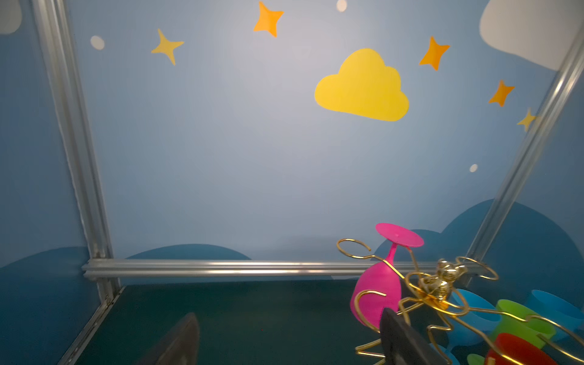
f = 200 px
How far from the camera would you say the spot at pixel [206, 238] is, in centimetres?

55.1 cm.

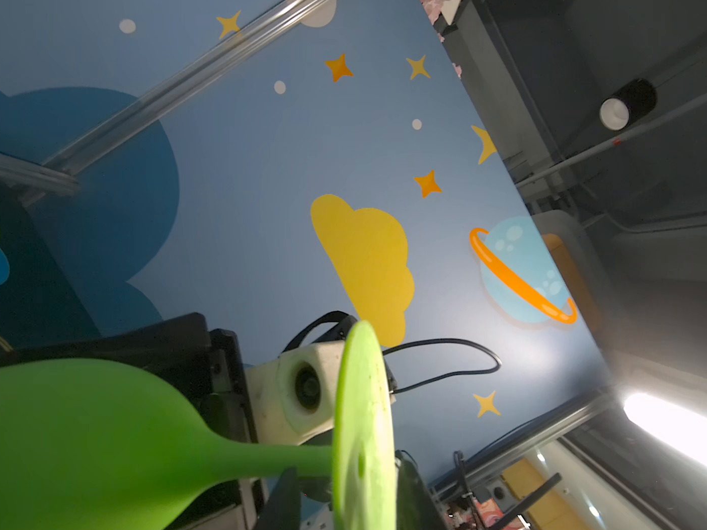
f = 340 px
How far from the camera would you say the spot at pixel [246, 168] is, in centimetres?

75.4 cm.

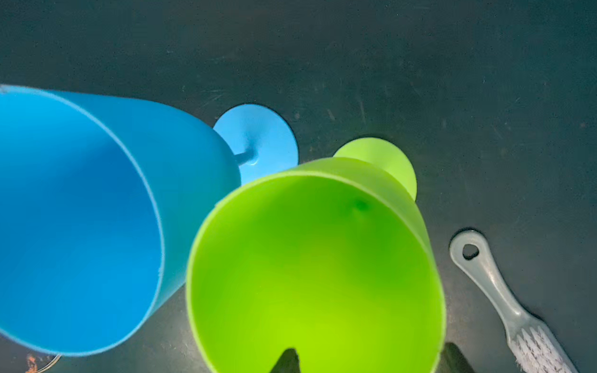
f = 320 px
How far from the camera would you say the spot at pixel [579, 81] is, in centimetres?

19.3 cm.

